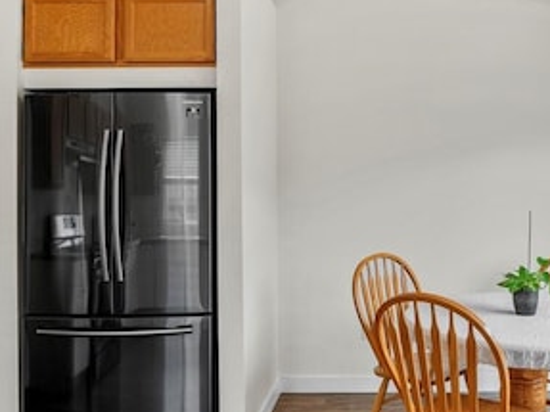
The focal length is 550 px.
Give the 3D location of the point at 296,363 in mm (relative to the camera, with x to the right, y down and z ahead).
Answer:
(174, 1053, 3808)

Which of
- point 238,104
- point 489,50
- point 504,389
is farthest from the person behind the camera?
point 489,50

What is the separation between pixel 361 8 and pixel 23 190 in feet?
7.50

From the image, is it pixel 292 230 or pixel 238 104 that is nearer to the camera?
pixel 238 104

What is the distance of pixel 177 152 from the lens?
287cm

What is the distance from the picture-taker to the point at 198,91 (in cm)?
287

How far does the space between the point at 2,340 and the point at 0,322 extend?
87 millimetres

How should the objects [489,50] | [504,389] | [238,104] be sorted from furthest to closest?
[489,50] > [238,104] > [504,389]

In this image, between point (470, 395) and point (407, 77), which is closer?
point (470, 395)

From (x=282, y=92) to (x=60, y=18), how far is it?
136cm

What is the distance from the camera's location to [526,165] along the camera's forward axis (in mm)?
3445

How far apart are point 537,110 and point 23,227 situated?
3.12 m

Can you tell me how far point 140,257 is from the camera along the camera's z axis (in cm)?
293

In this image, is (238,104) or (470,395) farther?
(238,104)

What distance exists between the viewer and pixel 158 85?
9.71ft

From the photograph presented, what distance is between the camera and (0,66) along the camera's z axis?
310cm

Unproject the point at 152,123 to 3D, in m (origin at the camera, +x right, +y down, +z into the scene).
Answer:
(-0.58, -0.42, 2.87)

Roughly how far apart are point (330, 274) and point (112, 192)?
5.03ft

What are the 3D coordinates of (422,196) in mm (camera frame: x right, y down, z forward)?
(1011, -67, 3593)

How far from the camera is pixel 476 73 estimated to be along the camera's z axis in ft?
11.5

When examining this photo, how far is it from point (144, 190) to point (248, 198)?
51cm

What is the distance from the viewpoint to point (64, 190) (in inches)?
118

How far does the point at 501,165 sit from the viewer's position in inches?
137
